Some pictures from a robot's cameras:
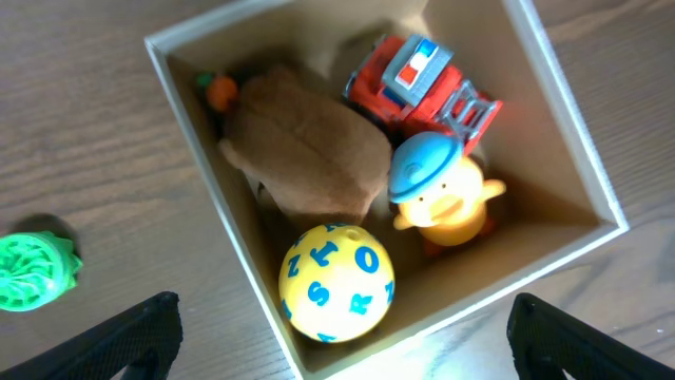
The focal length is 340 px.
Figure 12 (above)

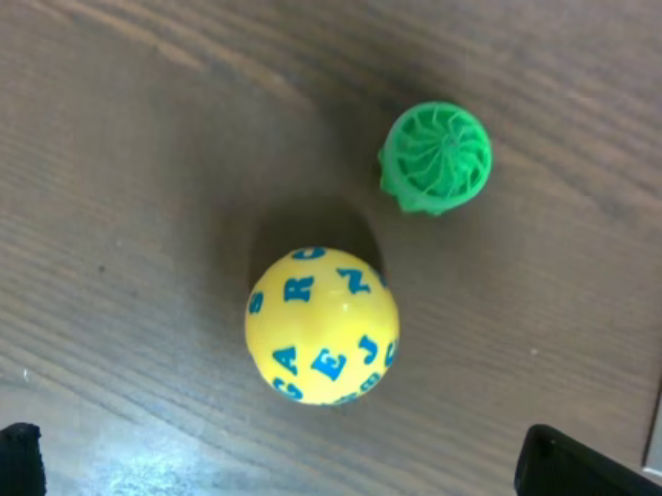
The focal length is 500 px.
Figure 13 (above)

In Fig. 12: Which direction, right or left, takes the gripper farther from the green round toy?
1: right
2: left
1
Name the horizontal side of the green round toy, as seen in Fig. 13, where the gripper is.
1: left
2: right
1
